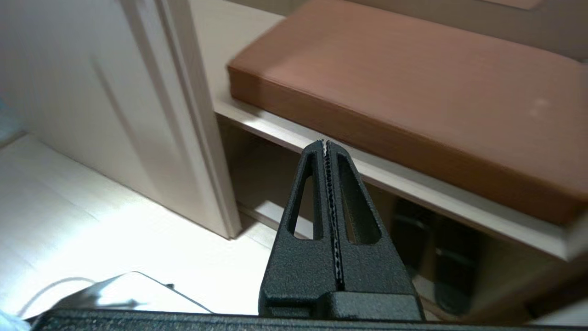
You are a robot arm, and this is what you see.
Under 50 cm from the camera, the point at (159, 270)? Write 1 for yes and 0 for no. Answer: 0
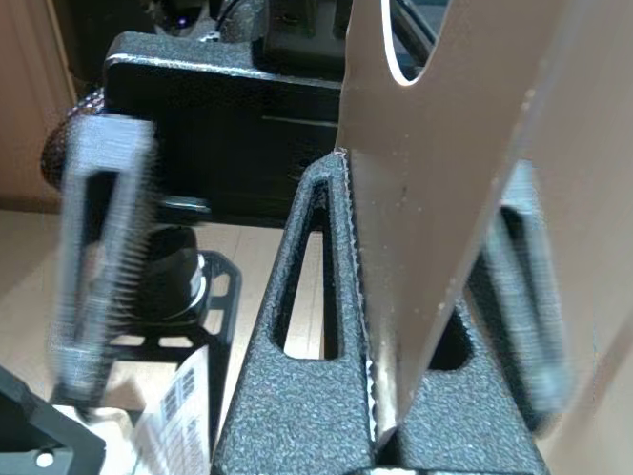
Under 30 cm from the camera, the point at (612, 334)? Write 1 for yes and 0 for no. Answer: 0
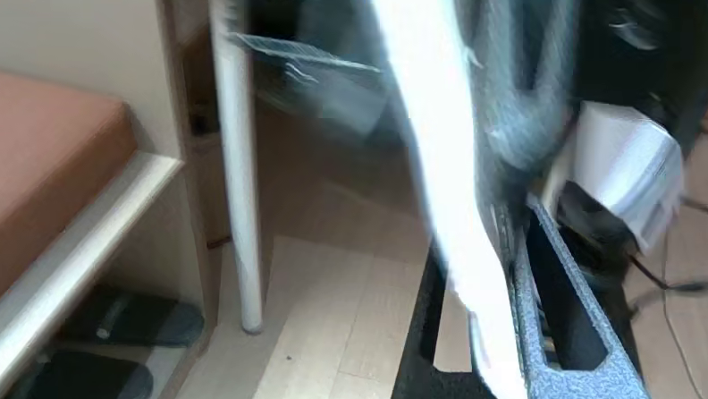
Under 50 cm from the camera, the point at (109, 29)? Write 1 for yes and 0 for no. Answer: 0
